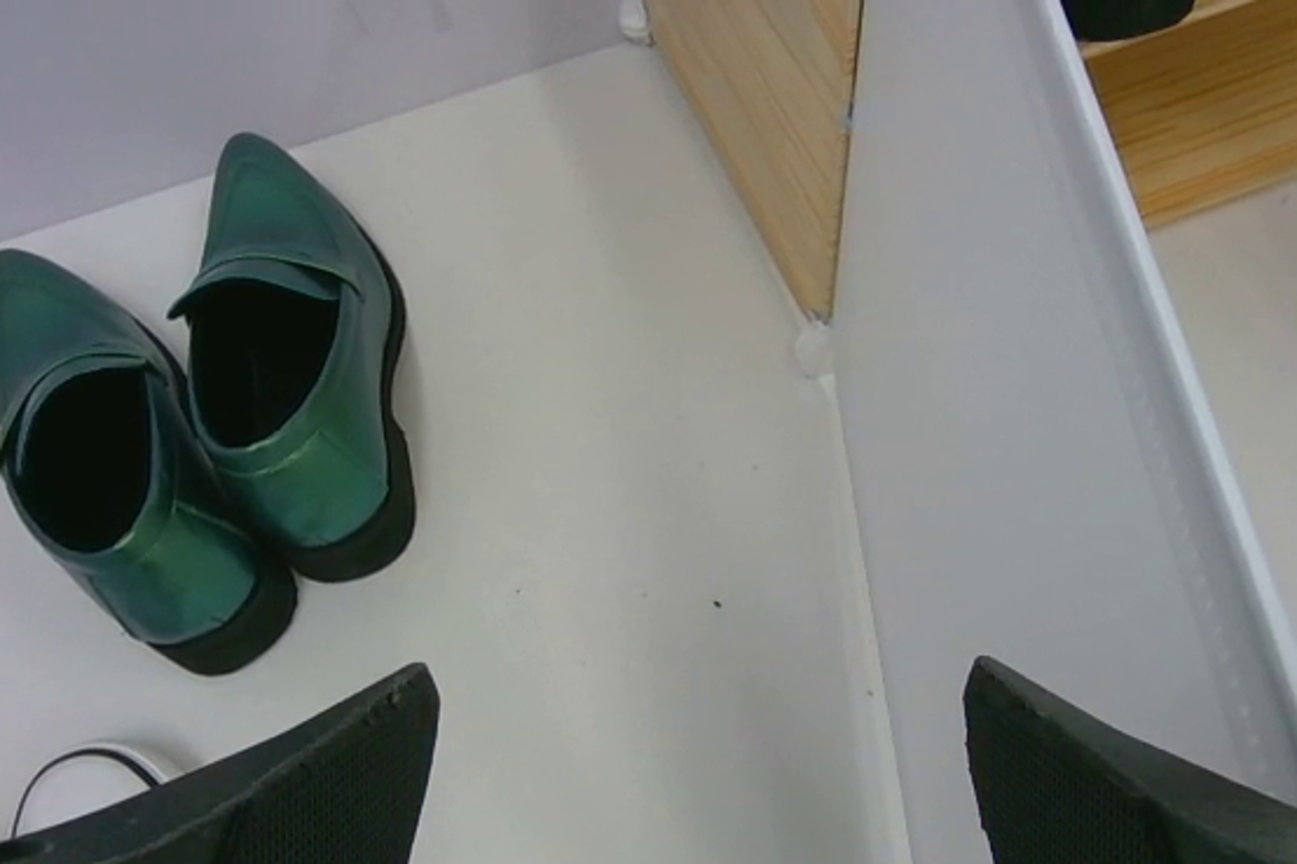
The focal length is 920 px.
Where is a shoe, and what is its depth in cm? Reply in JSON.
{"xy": [106, 474], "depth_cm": 44.6}
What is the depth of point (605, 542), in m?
0.484
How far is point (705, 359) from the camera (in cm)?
52.7
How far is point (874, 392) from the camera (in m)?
0.403
